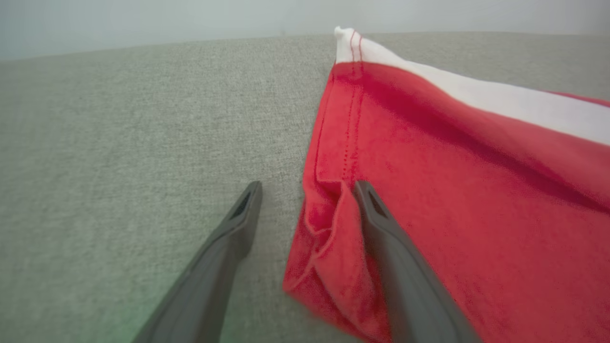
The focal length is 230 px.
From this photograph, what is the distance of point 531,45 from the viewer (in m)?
0.202

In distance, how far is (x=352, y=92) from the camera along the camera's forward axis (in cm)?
14.3

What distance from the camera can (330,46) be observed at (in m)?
0.183

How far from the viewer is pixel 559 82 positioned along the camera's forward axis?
17.3 centimetres
